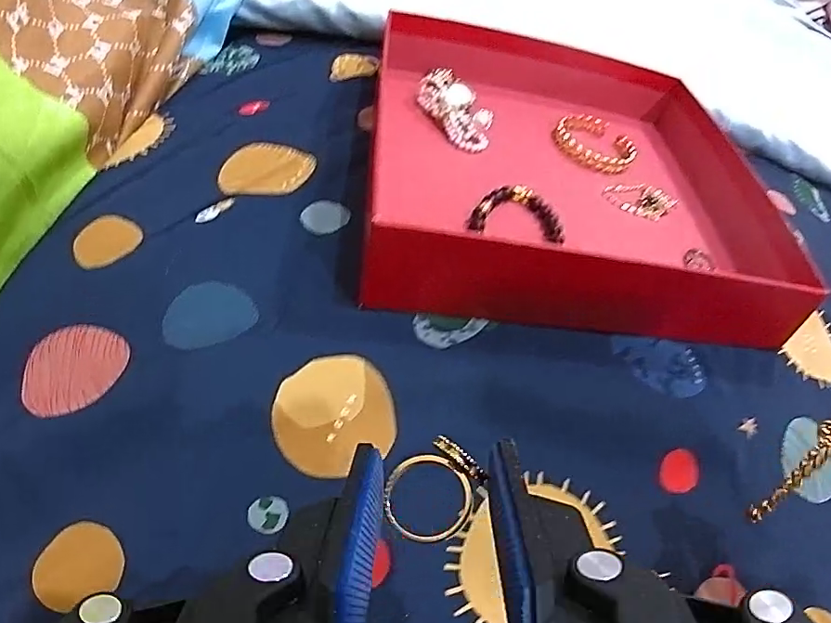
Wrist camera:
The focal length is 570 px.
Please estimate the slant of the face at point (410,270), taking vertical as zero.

1 deg

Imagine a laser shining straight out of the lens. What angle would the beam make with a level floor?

48 deg

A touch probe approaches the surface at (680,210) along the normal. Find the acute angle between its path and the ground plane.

89 deg

